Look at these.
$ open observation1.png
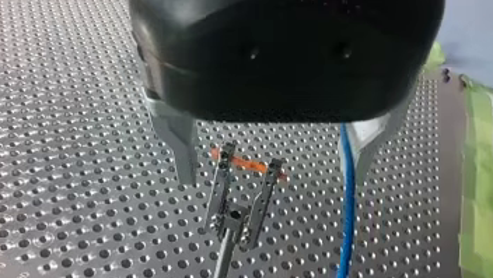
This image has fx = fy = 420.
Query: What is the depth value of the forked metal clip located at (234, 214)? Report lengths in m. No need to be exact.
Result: 0.24 m
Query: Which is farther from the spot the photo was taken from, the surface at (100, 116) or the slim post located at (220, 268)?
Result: The surface at (100, 116)
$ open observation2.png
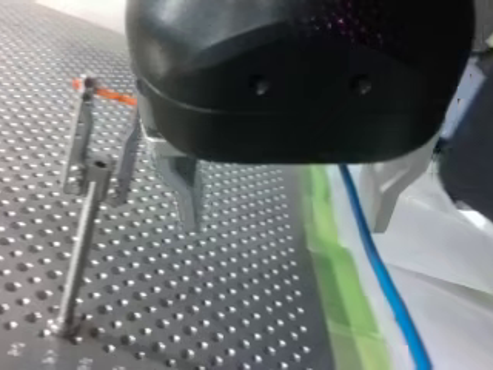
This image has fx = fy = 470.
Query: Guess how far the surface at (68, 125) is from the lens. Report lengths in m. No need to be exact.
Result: 0.50 m
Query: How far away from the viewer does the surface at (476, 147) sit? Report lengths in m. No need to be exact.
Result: 0.80 m
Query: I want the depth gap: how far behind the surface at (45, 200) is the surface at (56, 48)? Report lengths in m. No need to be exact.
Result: 0.28 m
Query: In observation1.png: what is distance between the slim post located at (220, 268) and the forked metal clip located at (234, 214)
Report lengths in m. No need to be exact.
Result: 0.05 m
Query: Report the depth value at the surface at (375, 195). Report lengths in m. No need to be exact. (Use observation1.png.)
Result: 0.46 m
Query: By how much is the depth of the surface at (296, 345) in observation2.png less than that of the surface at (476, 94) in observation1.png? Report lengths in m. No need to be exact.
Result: 0.37 m
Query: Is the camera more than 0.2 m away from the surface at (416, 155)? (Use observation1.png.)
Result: Yes
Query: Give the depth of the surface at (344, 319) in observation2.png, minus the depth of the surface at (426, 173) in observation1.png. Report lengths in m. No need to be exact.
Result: -0.12 m
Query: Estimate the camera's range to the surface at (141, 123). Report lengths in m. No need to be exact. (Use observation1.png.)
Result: 0.49 m
